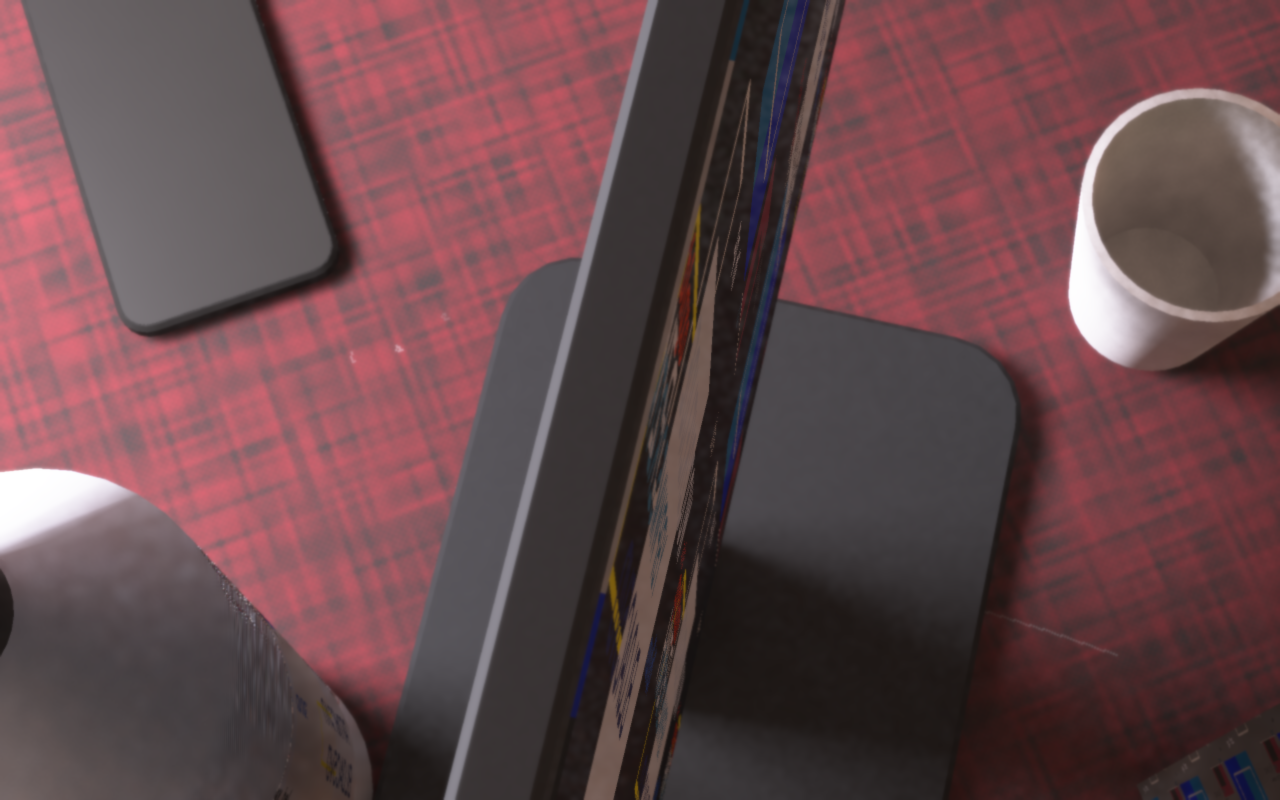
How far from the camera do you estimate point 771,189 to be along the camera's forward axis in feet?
1.236

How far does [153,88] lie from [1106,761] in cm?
37.8

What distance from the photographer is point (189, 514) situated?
72.4cm

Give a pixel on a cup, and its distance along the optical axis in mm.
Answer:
(1178,228), 739 mm

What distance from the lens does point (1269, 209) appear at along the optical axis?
0.692 metres

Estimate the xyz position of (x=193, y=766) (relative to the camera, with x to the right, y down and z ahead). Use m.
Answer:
(-0.092, 0.075, 0.467)

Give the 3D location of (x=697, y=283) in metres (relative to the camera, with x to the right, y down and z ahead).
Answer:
(0.006, -0.012, 0.234)

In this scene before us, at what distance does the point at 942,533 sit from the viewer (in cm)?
70.9

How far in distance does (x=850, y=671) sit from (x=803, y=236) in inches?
5.77

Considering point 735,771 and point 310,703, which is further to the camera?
point 735,771

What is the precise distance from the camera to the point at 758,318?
0.459 meters

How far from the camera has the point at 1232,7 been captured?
769 millimetres

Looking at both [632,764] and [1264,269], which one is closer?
[632,764]

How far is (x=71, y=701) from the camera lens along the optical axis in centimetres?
43.5

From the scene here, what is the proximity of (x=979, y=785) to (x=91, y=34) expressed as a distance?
0.381m

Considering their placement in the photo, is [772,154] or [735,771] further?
[735,771]

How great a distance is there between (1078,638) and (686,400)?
47.3 centimetres

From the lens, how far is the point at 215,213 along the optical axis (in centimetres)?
74.4
